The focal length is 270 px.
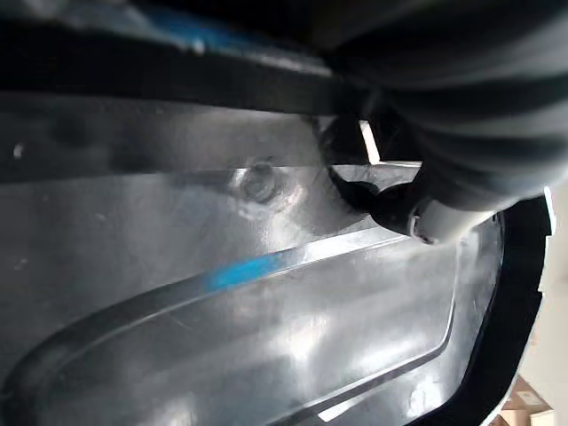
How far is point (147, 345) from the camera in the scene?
0.364 ft

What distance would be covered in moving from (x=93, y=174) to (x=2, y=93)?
4.8 centimetres

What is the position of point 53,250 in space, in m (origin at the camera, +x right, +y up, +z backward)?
(-0.081, -0.010, -0.092)

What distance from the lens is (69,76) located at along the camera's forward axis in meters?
0.057

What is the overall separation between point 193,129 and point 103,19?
46 mm

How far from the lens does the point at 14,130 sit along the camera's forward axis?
61mm

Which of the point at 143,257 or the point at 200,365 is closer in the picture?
the point at 143,257

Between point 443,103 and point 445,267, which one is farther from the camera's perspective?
point 445,267

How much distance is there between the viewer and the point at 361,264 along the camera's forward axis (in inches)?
6.83

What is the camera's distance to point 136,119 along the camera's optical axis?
84 mm

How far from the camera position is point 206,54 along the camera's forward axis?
2.40 inches

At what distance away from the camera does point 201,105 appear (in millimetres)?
83

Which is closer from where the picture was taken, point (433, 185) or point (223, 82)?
point (223, 82)

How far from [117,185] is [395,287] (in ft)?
0.554

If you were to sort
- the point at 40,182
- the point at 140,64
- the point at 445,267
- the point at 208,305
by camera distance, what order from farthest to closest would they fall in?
the point at 445,267
the point at 208,305
the point at 40,182
the point at 140,64

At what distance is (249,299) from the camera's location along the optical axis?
14.3 centimetres

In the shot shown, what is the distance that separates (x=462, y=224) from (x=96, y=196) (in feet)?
0.457

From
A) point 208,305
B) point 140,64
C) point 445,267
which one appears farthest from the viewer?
point 445,267

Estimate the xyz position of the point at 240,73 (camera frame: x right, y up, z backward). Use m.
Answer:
(-0.013, 0.036, -0.066)

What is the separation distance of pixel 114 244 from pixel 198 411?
9.8cm

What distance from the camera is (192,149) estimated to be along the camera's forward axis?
0.102 metres

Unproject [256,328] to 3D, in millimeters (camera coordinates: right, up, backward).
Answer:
(-20, -60, -150)

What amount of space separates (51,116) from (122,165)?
0.109 feet
